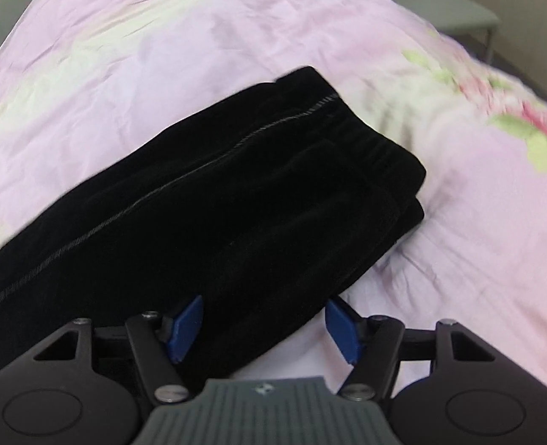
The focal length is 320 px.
<question>how far away is the spot at (x=118, y=232) from the camera in this shot</question>
<answer>0.205 metres</answer>
<question>Kindly provide the distance between the spot at (x=319, y=156) and the spot at (x=322, y=402).</question>
<answer>0.168 metres</answer>
<question>the spot at (x=48, y=251) vs the spot at (x=302, y=274), which is further away</question>
<answer>the spot at (x=48, y=251)</answer>
<question>Report the depth value at the spot at (x=322, y=402).</question>
<answer>0.053 metres</answer>
<question>How distant is the spot at (x=302, y=274) from the spot at (x=104, y=429)?</question>
<answer>0.143 metres</answer>
